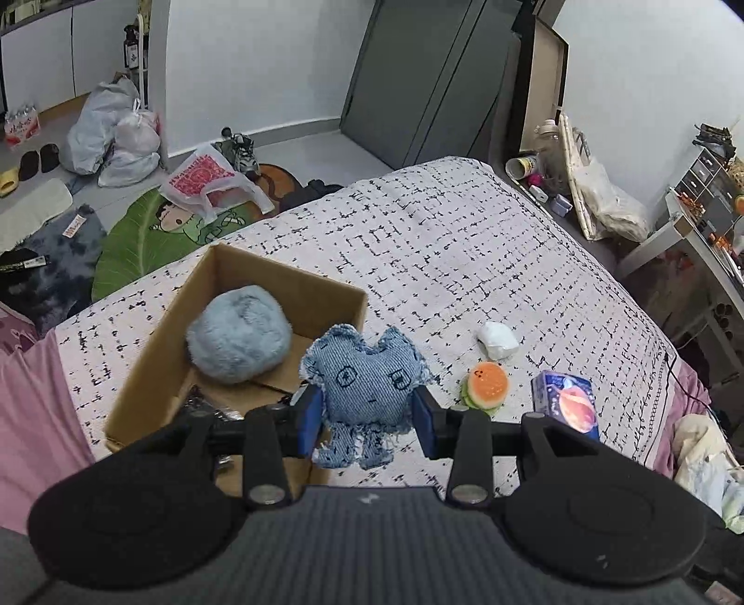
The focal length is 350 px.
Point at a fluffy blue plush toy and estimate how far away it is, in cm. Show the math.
Pixel: (241, 334)
Opposite edges: (217, 295), (257, 375)
Apparent size = sqrt((257 - 217)^2 + (375 - 295)^2) = 89 px
Actual size: about 7.5 cm
Distance from the camera = focal length * actual size / apparent size = 350 * 7.5 / 89 = 29.5 cm
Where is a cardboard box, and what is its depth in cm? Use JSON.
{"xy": [314, 303], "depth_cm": 32.6}
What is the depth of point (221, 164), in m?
1.04
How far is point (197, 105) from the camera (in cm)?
101.4
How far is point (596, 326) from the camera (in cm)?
50.8
